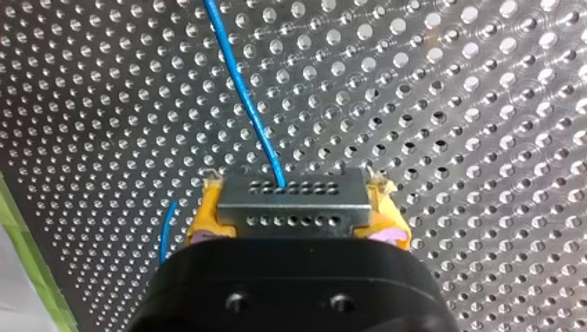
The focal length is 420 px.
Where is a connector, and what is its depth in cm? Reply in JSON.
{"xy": [277, 213], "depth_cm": 11.6}
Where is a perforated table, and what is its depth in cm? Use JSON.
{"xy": [470, 104], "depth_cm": 26.1}
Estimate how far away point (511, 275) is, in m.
0.308
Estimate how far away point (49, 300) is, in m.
0.514
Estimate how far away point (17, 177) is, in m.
0.429
